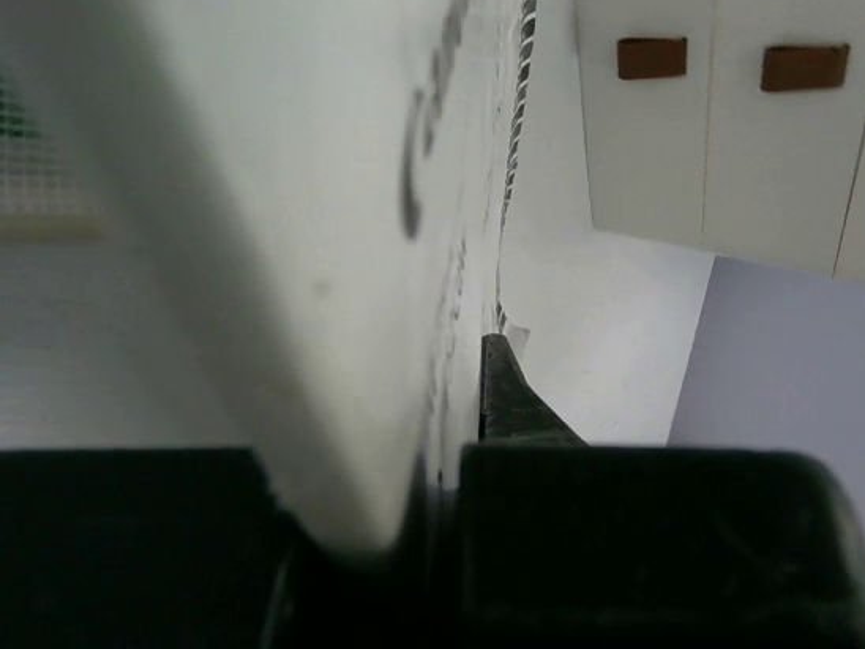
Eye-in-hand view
(1) To grasp the small brown handle at <794, 65>, what opening width is needed?
Solution: About 2.1 cm
(2) what is distance of the small brown handle at <794, 65> to the camera
Solution: About 29.3 cm
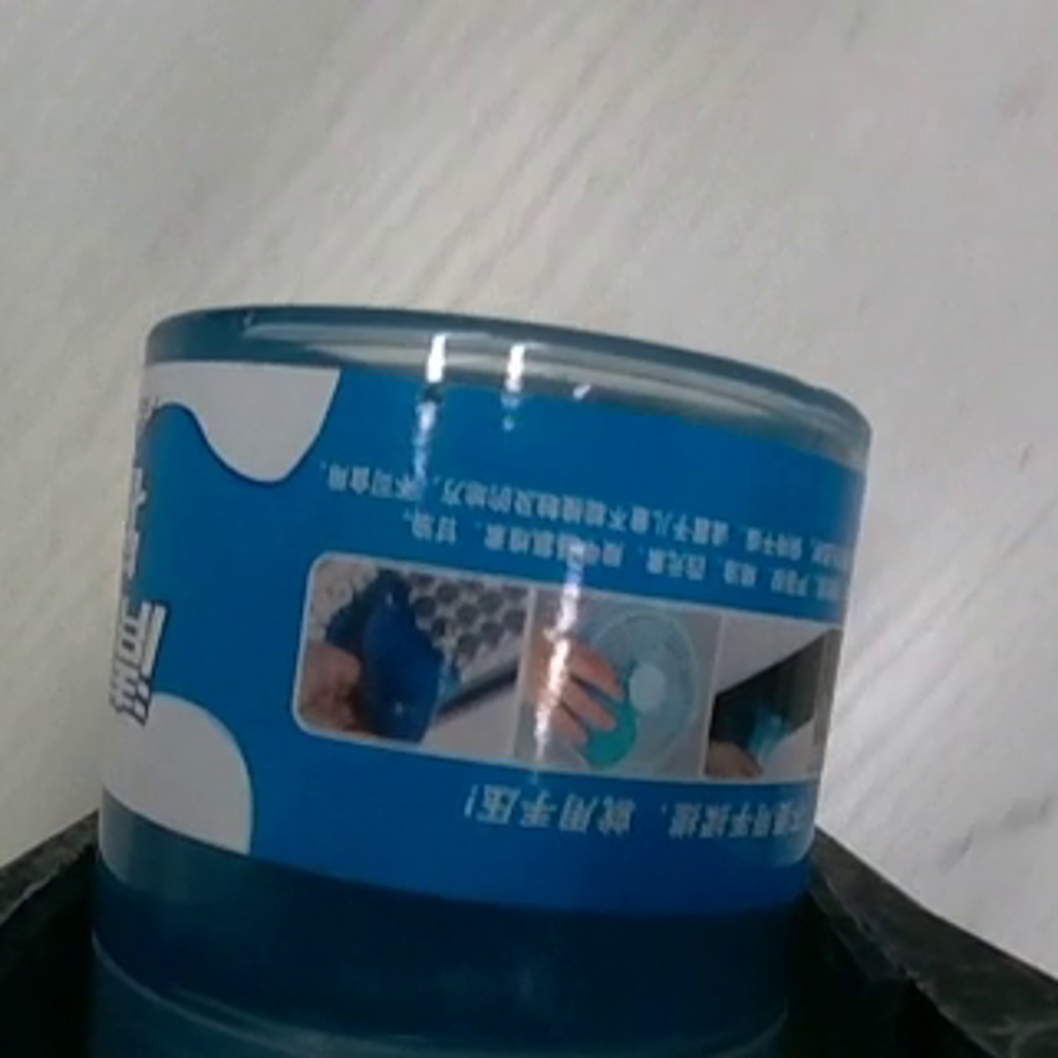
(3) To grasp the blue printed label at <476, 644>, what opening width is needed?
Solution: About 3.4 cm
(4) what is distance of the blue printed label at <476, 644> to the camera
Solution: About 8.7 cm
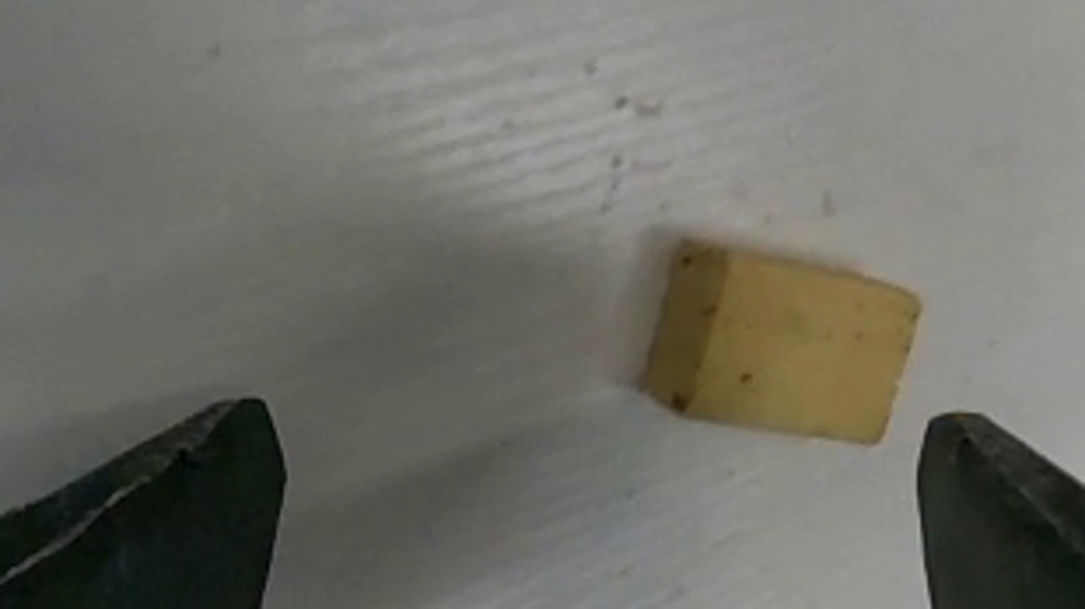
(5) To grasp the small yellow block at <764, 341>, what opening width is needed?
Solution: About 2.2 cm
(6) what is distance of the small yellow block at <764, 341> to the camera
Solution: About 17.4 cm
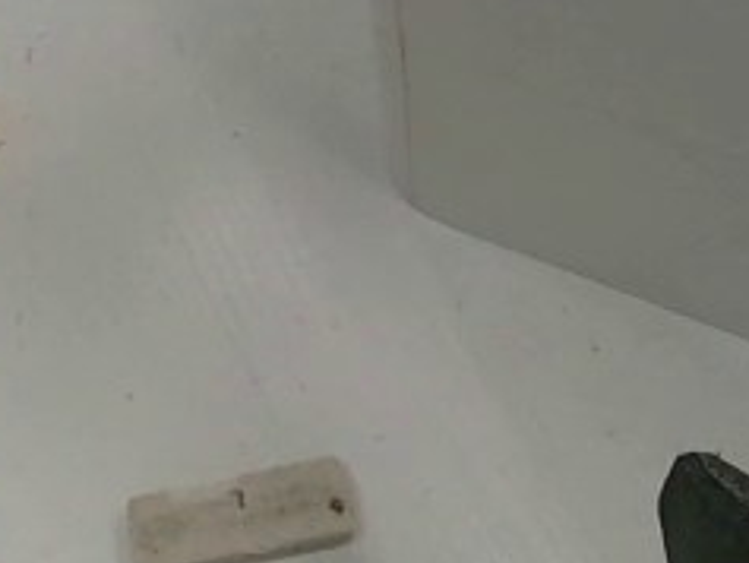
(7) To grasp the small white speckled block at <301, 507>, what opening width is needed?
Solution: About 2.2 cm
(8) what is distance of the small white speckled block at <301, 507> to the camera
Solution: About 31.0 cm
